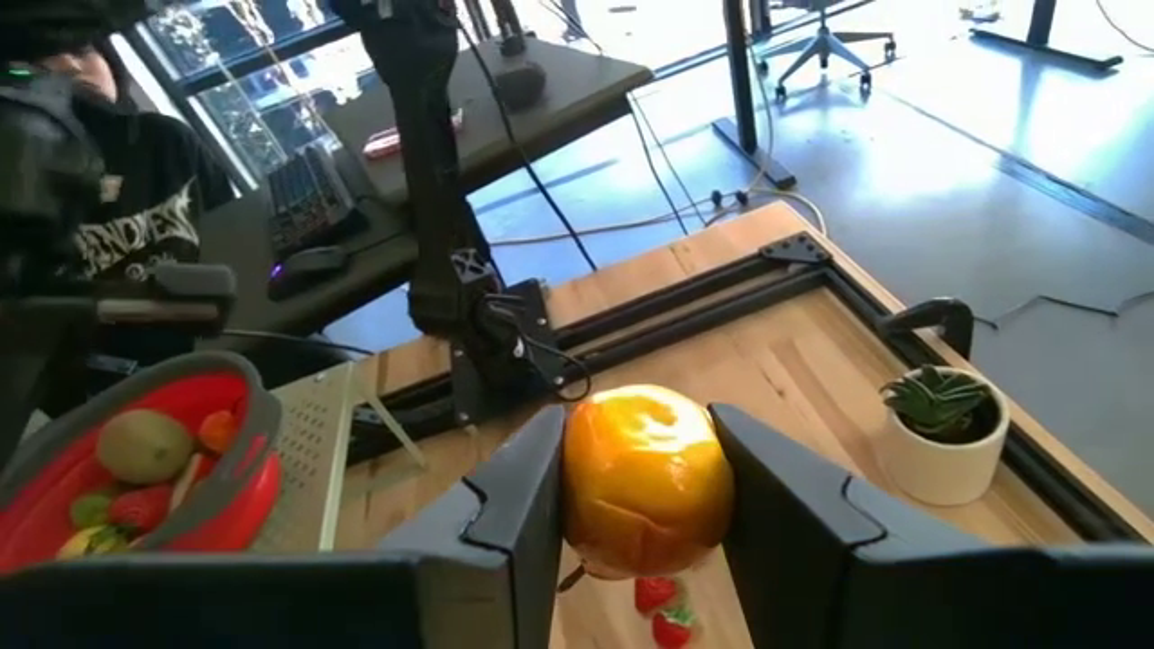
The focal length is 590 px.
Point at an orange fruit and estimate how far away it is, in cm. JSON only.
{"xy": [644, 464], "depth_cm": 8.5}
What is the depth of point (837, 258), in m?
0.642
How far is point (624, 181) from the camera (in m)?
2.805
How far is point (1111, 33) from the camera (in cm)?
250.8
